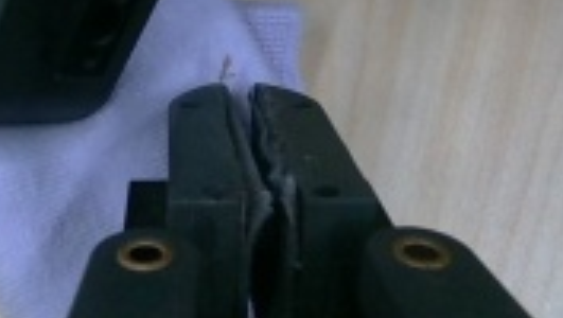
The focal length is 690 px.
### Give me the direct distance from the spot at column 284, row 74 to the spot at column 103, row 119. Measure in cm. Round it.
4

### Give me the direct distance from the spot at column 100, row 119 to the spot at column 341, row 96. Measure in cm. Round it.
5

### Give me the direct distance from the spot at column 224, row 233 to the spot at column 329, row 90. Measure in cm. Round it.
7

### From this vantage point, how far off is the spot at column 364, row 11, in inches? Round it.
6

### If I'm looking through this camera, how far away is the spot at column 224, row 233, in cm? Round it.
7

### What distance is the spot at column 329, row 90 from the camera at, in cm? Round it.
14

